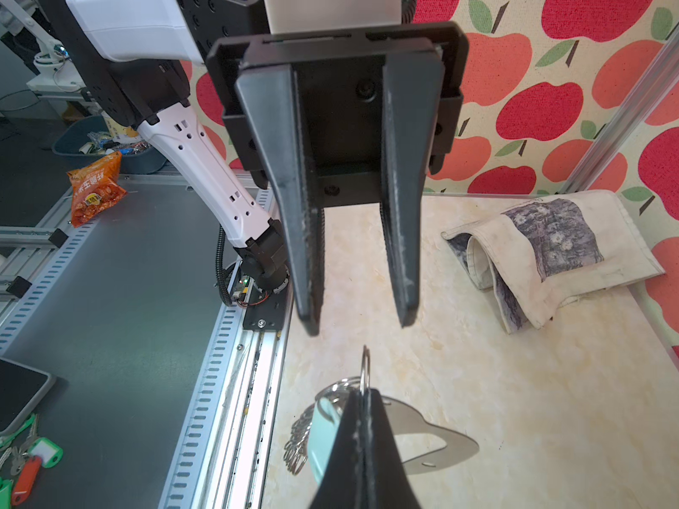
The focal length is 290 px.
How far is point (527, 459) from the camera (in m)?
0.426
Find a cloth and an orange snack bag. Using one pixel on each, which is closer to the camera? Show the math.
Cloth: pixel (563, 246), depth ~ 57.4 cm
Orange snack bag: pixel (96, 189), depth ~ 63.2 cm
Compare the depths: 57.4 < 63.2
Closer: cloth
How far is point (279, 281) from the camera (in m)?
0.549
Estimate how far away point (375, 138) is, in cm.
10.9
